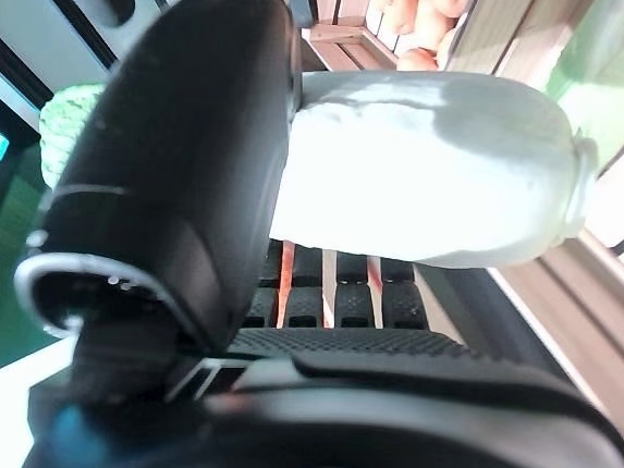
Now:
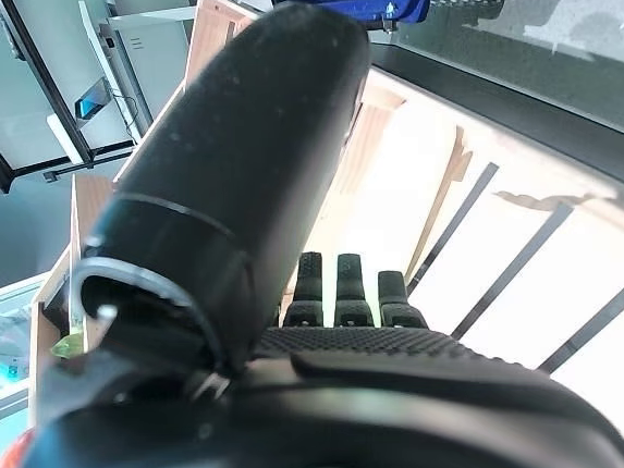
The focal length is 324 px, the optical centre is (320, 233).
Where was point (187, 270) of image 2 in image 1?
on the gripper
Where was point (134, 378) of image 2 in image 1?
on the gripper
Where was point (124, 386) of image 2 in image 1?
on the gripper
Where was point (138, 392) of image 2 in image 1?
on the gripper
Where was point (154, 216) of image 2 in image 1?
on the gripper
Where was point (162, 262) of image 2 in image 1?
on the gripper
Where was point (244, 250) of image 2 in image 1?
on the gripper
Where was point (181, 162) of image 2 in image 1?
on the gripper
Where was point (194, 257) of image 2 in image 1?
on the gripper
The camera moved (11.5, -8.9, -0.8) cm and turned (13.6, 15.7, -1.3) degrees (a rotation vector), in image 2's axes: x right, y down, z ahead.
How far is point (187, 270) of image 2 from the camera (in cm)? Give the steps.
In image 1: it moves with the camera, so can't triangulate
Depth: about 5.0 cm
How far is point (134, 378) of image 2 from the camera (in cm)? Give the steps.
In image 1: it moves with the camera, so can't triangulate
Depth: about 4.9 cm
